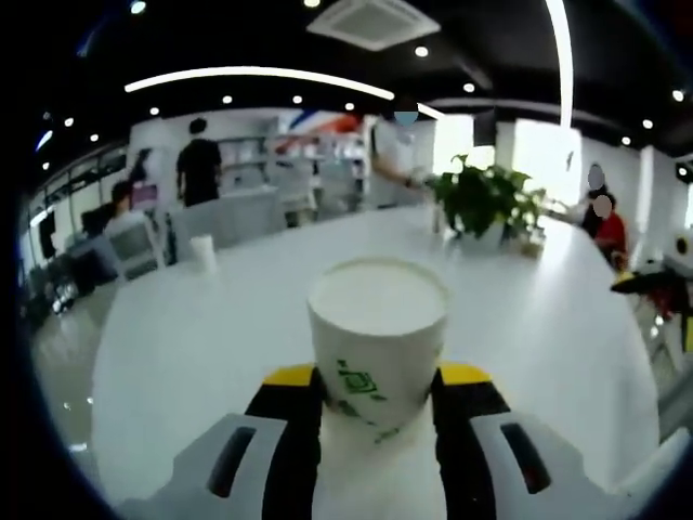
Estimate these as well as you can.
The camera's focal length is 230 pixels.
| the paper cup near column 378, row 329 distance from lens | 70 millimetres |
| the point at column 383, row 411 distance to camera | 82 millimetres |
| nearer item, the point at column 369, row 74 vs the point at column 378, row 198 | the point at column 378, row 198 |
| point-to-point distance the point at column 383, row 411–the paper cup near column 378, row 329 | 42 millimetres |
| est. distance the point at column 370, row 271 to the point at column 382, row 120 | 1496 millimetres |
